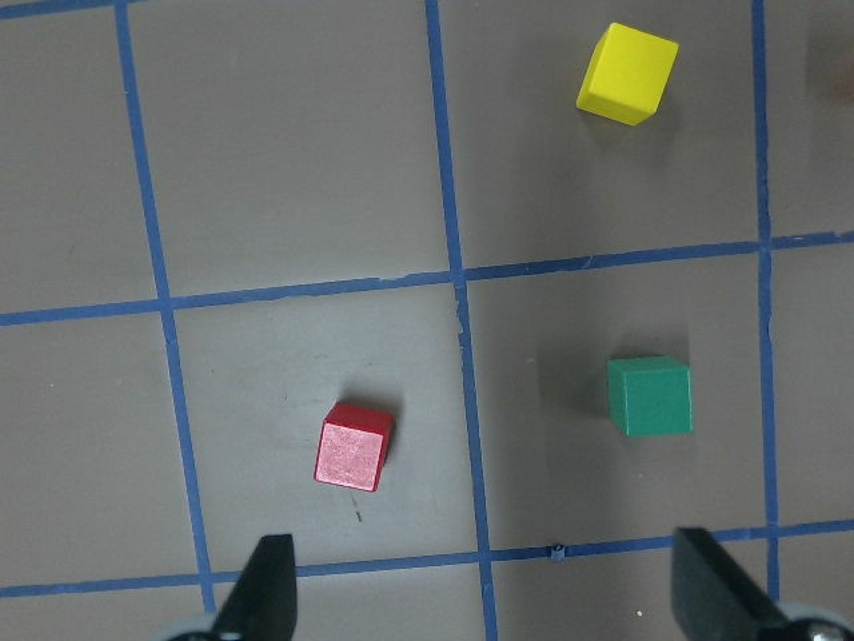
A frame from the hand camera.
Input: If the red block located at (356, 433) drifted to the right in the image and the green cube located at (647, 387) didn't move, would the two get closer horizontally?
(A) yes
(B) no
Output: (A)
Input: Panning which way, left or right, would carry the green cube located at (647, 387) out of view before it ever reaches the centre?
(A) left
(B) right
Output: (A)
